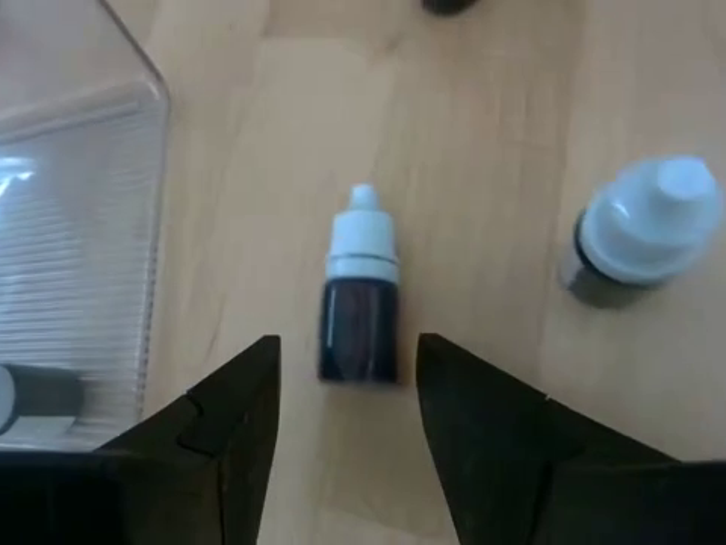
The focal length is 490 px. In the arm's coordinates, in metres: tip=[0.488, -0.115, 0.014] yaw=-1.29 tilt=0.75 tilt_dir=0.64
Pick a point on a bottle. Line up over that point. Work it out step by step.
Bottle: at (359, 302)
Going straight down, the gripper lands at: (350, 363)
Gap right in the picture ≈ 0.004 m
Gap up in the picture ≈ 0.012 m
Picture right, in the arm's axes = (cos(yaw), sin(yaw)) = (cos(-1.29), sin(-1.29)) = (0.277, -0.961)
Picture up, in the arm's axes = (-sin(yaw), cos(yaw)) = (0.961, 0.277)
Move = gap right × picture right + gap up × picture up = 0.004 × (0.277, -0.961) + 0.012 × (0.961, 0.277) = (0.013, -0.001) m
New position = tip + move = (0.488, -0.115) + (0.013, -0.001) = (0.501, -0.116) m
Length of the move = √(0.013² + (-0.001)²) = 0.013 m
Already lined up (within 0.02 m)? 0.013 < 0.02, so yes
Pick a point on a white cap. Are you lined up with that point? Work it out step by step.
White cap: at (363, 258)
Going straight down, the gripper lands at: (350, 363)
Gap right in the picture ≈ 0.006 m
Gap up in the picture ≈ 0.023 m
Picture right, in the arm's axes = (cos(yaw), sin(yaw)) = (cos(-1.29), sin(-1.29)) = (0.277, -0.961)
Picture up, in the arm's axes = (-sin(yaw), cos(yaw)) = (0.961, 0.277)
Move = gap right × picture right + gap up × picture up = 0.006 × (0.277, -0.961) + 0.023 × (0.961, 0.277) = (0.024, 0.001) m
New position = tip + move = (0.488, -0.115) + (0.024, 0.001) = (0.512, -0.114) m
Length of the move = √(0.024² + 0.001²) = 0.024 m
Lined up (within 0.02 m)? 0.024 ≥ 0.02, so no
